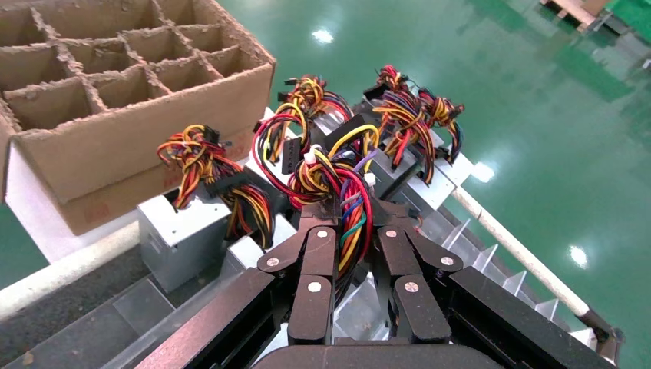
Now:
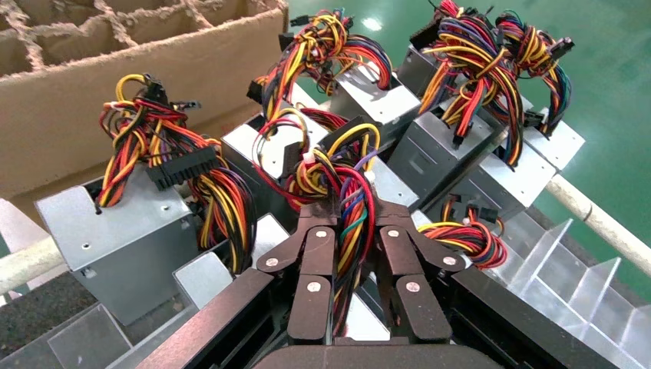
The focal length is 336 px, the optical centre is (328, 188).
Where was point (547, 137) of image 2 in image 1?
[451, 164]
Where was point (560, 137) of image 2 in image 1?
[459, 165]
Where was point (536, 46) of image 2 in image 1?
[442, 109]
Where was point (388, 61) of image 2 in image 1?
[349, 112]
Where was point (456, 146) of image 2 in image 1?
[393, 170]
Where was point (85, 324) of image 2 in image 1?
[137, 293]
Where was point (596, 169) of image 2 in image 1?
[511, 180]
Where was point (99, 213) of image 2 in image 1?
[176, 212]
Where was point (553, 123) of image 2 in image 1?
[454, 155]
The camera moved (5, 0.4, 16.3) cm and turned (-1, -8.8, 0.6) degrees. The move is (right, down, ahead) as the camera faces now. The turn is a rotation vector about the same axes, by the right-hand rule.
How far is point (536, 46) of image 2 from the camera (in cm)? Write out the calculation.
Same point in image 1: (442, 109)
Lens distortion: small
Corrected for the turn = (442, 109) rotated by (1, 8.8, -0.6) degrees = (503, 96)
Disparity in y = 96 - 46 = 50 px
Pixels from centre = 96 - 188 = -92 px
Depth = (focal length * move down - pixels from centre * move ahead) / disparity = (336 * 0.4 - (-92) * 16.3) / 50 = (134.4 - (-1499.6)) / 50 = 1634 / 50 = 32.7 cm
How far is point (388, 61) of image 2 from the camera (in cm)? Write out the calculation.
Same point in image 1: (349, 112)
Lens distortion: small
Corrected for the turn = (349, 112) rotated by (1, 8.8, -0.6) degrees = (401, 104)
Disparity in y = 104 - 61 = 43 px
Pixels from centre = 104 - 188 = -84 px
Depth = (focal length * move down - pixels from centre * move ahead) / disparity = (336 * 0.4 - (-84) * 16.3) / 43 = (134.4 - (-1369.2)) / 43 = 1503.6 / 43 = 35.0 cm
